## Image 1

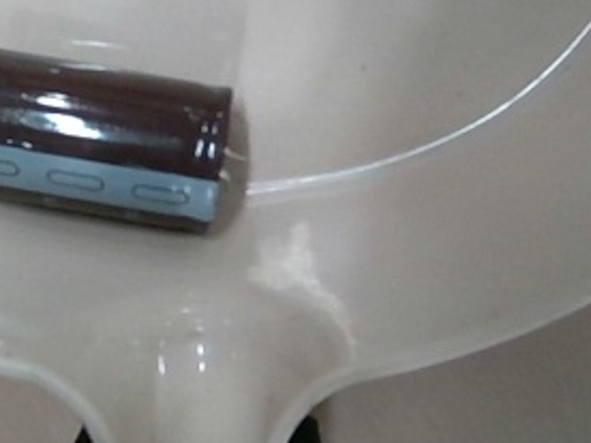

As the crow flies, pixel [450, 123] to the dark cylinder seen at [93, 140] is 77 mm.
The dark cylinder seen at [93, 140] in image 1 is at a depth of 166 mm.
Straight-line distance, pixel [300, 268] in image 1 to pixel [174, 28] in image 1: 59 mm.
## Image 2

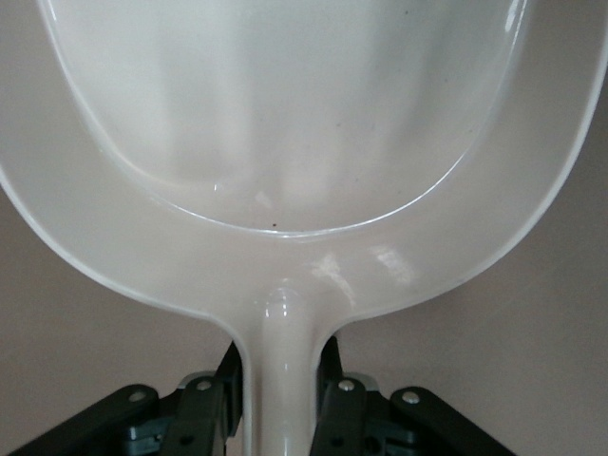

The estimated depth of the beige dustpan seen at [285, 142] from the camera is 178 mm.
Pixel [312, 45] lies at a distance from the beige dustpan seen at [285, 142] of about 45 mm.
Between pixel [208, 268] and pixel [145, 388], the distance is 61 mm.
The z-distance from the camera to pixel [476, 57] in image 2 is 164 mm.
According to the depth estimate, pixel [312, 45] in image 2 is 165 mm from the camera.
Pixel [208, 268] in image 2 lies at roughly 165 mm from the camera.
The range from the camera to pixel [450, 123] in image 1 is 183 mm.
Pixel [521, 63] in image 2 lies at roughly 157 mm from the camera.
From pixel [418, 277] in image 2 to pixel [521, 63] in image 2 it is 103 mm.
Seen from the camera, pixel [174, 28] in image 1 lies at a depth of 180 mm.
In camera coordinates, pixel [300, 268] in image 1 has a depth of 171 mm.
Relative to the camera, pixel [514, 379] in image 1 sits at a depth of 206 mm.
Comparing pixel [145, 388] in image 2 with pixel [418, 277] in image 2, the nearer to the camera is pixel [145, 388] in image 2.
